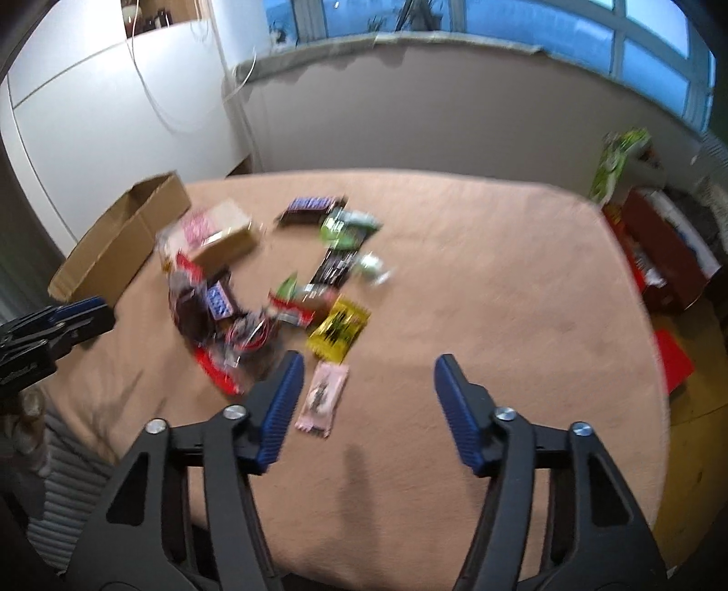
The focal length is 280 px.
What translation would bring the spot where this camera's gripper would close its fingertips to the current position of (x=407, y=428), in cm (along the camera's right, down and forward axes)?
(2.5, 4.9, 2.7)

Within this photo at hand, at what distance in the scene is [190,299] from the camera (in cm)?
18.7

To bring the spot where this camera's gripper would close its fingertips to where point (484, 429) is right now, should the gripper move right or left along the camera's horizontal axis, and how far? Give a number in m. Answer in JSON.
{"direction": "right", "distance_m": 0.034}

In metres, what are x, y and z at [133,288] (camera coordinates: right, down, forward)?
(-0.296, 0.000, 0.267)

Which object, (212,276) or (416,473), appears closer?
(416,473)

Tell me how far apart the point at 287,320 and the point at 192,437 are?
13.5 centimetres

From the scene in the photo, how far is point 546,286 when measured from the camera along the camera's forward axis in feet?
0.686

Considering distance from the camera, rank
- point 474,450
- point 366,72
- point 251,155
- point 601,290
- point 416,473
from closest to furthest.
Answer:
point 474,450 → point 416,473 → point 601,290 → point 366,72 → point 251,155

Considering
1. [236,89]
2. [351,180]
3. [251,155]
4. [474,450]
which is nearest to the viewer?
[474,450]

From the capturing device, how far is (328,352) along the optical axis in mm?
189

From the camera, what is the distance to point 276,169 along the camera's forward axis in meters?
0.848

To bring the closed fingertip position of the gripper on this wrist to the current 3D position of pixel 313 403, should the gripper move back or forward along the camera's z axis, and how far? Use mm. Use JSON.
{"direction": "forward", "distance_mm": 40}

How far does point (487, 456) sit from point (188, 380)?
22.1cm

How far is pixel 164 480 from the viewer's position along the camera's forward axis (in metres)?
0.043

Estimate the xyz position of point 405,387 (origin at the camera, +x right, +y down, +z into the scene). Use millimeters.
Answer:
(26, 64, 174)

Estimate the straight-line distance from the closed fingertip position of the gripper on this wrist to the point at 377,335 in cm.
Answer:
7.3

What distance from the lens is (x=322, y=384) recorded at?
6.99 inches

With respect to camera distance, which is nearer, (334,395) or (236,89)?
(334,395)

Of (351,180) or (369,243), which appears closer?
(369,243)

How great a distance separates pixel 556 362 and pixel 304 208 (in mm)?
273

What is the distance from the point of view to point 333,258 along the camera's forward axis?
24.3 cm

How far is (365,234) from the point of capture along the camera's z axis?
27.0 cm

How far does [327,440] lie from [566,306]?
0.698 ft

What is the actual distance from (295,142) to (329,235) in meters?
0.672

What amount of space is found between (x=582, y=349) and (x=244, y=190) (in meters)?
0.444

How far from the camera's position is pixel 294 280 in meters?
0.235

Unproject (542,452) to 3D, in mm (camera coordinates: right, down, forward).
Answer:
(52, 48, 60)
